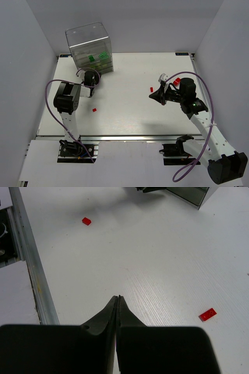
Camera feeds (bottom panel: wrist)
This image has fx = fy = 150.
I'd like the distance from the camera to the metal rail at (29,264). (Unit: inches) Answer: 16.9in
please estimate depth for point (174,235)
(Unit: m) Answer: 0.441m
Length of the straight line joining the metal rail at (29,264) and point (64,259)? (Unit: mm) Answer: 99mm
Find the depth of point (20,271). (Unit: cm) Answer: 41.8cm
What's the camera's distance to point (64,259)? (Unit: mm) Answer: 431mm
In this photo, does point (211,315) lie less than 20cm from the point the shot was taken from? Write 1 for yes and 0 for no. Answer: 0
